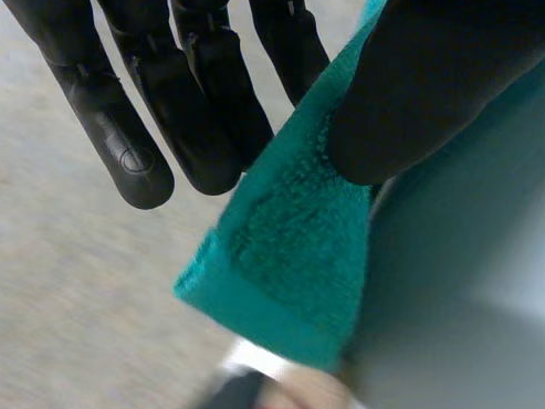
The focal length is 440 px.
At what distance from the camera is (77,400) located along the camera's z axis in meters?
0.557

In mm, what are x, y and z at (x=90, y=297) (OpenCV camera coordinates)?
(-240, 123, 564)

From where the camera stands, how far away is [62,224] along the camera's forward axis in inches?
21.98

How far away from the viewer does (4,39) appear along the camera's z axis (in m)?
0.548

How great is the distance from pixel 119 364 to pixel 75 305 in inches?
3.83

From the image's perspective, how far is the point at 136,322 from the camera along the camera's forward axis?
57.8 centimetres

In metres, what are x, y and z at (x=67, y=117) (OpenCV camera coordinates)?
(-0.272, -0.115, 0.564)

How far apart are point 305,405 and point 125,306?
13.98 inches

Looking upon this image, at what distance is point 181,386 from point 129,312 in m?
0.124

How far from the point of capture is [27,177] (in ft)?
1.802

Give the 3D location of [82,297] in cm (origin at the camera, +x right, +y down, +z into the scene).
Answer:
(-24.9, 12.3, 56.2)

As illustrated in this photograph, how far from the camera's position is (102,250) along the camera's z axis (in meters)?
0.570

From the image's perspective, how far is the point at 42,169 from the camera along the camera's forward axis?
0.554m

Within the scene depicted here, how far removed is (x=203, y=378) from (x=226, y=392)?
1.322 feet

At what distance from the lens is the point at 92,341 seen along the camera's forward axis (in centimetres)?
56.3

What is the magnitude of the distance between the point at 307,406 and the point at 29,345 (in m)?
0.420

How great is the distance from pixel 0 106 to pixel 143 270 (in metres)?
0.282

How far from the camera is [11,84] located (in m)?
0.548
